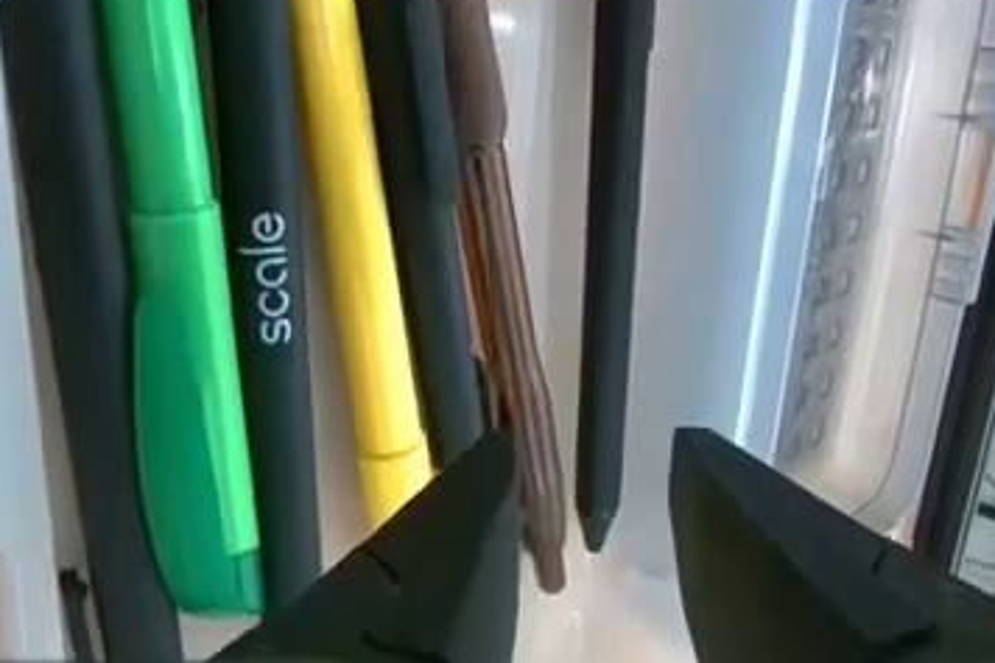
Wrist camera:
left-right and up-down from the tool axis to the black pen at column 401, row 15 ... Left by 29 millimeters / up by 52 millimeters
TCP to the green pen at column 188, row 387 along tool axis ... 6 millimeters
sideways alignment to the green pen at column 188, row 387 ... Left by 53 millimeters
